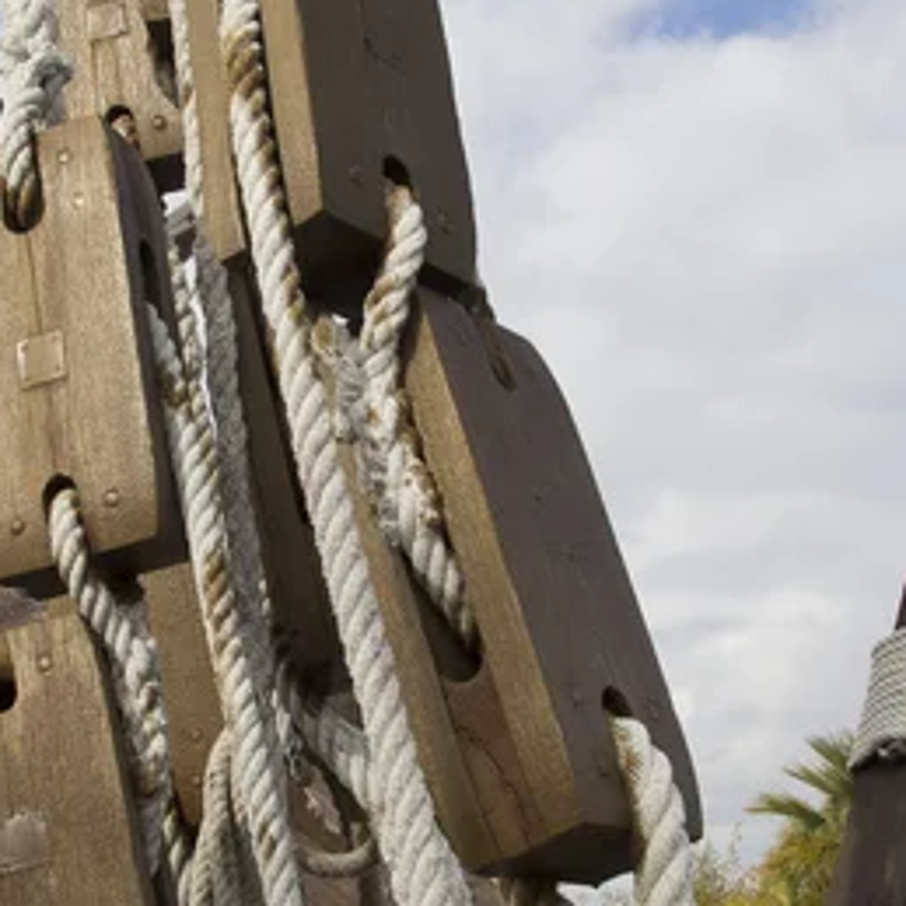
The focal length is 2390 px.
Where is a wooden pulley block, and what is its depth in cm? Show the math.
Location: (522, 613)
Opposite edges: (453, 299), (571, 879)
Size in the image = sqrt((571 - 453)^2 + (879 - 299)^2) = 592 px
Actual size: about 33.5 cm
Distance from the camera = focal length * actual size / size in the image = 2390 * 33.5 / 592 = 135.2 cm
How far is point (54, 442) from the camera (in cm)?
142.6
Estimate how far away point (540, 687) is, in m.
1.31
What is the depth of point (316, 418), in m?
1.36
